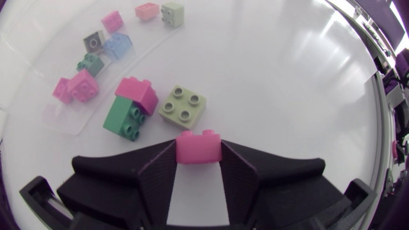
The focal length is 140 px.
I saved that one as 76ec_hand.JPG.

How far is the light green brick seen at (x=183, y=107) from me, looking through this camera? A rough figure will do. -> 5 inches
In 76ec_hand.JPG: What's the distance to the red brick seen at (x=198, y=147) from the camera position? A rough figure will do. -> 4 inches
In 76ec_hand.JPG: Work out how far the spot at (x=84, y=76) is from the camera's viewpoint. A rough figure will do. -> 5 inches
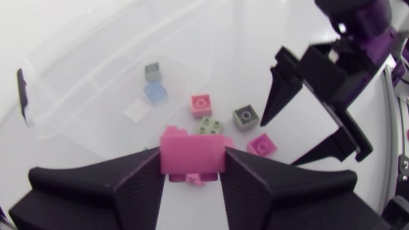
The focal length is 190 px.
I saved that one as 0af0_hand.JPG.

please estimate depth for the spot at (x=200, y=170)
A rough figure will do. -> 4 inches
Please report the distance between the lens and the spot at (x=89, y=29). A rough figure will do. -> 10 inches
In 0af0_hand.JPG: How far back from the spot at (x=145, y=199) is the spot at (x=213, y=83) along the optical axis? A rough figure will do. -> 11 inches
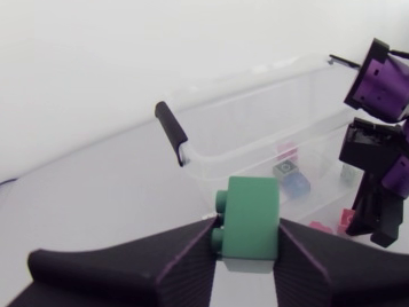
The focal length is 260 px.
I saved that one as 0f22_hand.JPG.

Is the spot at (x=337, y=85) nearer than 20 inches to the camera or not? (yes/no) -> Yes
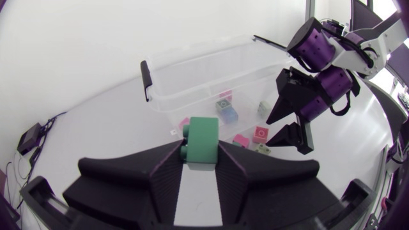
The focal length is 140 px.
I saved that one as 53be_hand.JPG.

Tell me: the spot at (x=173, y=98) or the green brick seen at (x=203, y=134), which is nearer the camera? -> The green brick seen at (x=203, y=134)
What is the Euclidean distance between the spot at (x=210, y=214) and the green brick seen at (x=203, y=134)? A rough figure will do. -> 8 inches
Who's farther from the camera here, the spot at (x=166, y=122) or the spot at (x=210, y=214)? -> The spot at (x=166, y=122)
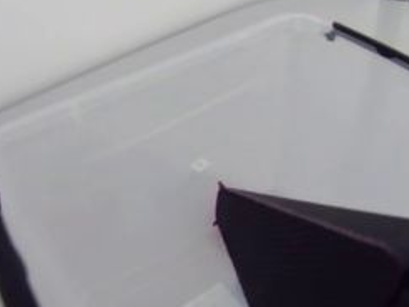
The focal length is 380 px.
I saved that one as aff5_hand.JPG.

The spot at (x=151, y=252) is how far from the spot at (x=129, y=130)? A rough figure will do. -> 5 inches
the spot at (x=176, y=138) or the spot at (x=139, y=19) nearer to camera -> The spot at (x=176, y=138)
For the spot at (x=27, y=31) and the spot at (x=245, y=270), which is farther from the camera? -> The spot at (x=27, y=31)
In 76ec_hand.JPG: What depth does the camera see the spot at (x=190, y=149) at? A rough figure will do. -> 4 inches
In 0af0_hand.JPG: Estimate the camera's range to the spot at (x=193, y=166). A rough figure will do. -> 4 inches
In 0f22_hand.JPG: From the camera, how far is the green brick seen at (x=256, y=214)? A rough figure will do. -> 4 inches
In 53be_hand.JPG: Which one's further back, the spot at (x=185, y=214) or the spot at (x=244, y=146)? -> The spot at (x=244, y=146)
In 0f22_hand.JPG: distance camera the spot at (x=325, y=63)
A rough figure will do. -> 14 inches
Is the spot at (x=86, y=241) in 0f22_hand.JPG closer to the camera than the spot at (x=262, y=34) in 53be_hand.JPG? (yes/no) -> Yes
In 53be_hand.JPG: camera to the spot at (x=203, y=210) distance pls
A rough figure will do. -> 8 inches
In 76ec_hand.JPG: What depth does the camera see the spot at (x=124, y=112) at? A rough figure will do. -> 4 inches
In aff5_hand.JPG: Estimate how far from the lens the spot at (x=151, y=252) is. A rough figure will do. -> 13 inches
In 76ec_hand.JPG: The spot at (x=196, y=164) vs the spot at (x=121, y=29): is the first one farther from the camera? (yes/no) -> No
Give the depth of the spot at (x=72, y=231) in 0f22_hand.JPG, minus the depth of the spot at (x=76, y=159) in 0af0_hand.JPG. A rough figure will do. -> 6 inches
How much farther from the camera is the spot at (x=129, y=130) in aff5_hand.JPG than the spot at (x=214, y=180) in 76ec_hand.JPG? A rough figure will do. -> 5 inches
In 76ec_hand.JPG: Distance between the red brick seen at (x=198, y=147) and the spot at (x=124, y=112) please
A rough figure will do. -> 3 inches
